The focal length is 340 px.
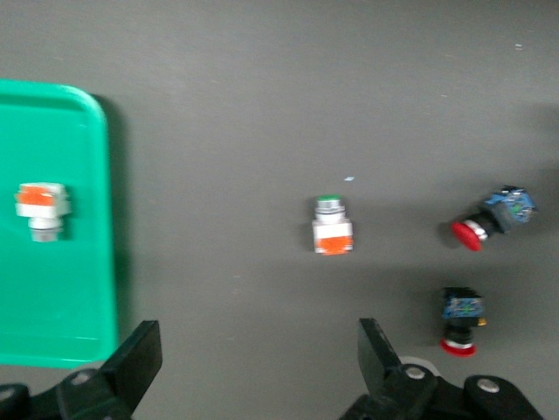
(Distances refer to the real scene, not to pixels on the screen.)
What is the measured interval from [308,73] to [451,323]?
327 mm

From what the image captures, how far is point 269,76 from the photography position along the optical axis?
1.163ft

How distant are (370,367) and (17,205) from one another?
436 mm

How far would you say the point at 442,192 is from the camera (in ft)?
1.253

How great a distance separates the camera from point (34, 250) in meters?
0.404

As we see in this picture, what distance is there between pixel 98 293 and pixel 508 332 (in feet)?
1.693

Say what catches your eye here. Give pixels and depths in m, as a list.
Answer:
- green tray [61, 297]: 0.418 m

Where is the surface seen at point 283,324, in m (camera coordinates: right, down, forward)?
(0.002, 0.139, 0.425)

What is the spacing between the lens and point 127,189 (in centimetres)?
38.5

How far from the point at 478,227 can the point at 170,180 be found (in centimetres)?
34.3

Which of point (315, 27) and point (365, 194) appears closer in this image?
point (315, 27)

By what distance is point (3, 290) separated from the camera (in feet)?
1.369

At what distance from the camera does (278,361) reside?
439 mm

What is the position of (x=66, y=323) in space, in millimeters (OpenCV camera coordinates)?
(-273, 139, 426)

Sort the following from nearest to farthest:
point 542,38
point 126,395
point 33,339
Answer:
1. point 126,395
2. point 542,38
3. point 33,339

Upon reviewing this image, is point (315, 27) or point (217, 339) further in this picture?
point (217, 339)

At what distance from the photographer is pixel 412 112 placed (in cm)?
36.1

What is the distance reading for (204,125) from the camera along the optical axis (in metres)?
0.368
